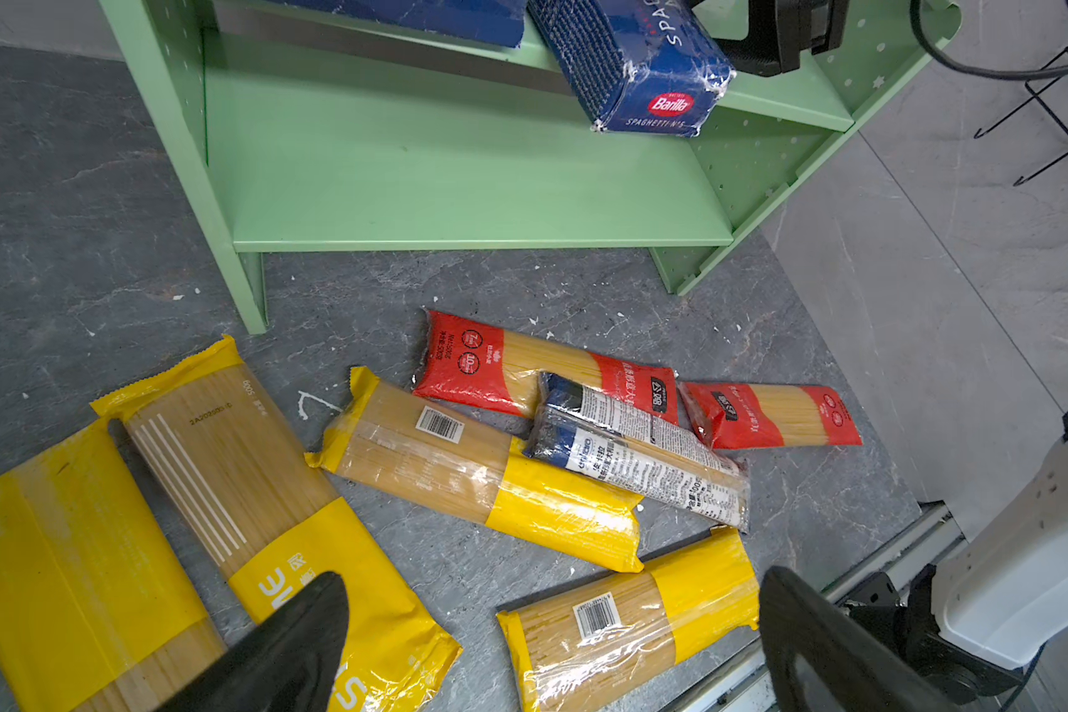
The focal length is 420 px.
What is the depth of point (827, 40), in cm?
21.1
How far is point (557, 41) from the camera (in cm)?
21.6
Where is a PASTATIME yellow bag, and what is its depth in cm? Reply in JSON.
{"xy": [76, 586], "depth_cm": 25.0}
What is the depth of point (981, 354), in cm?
58.6
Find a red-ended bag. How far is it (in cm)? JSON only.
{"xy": [482, 367], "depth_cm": 41.2}
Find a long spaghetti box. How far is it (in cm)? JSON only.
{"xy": [650, 74], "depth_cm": 18.6}
